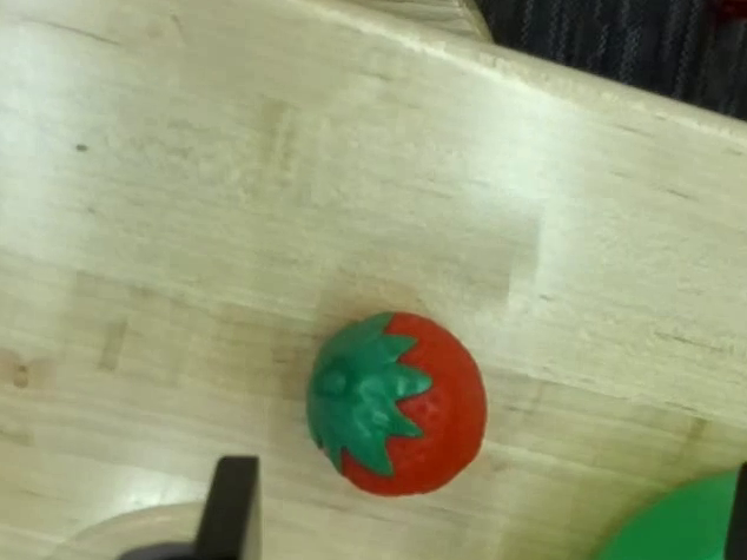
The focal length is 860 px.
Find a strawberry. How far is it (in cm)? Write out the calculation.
Location: (394, 386)
Edges: (397, 313), (397, 494)
Apparent size = 494 - 313 = 181 px
Real size: about 4.2 cm
Depth = focal length * real size / apparent size = 860 * 4.2 / 181 = 20.0 cm
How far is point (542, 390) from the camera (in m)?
0.237
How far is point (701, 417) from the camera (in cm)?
24.3
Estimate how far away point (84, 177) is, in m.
0.209
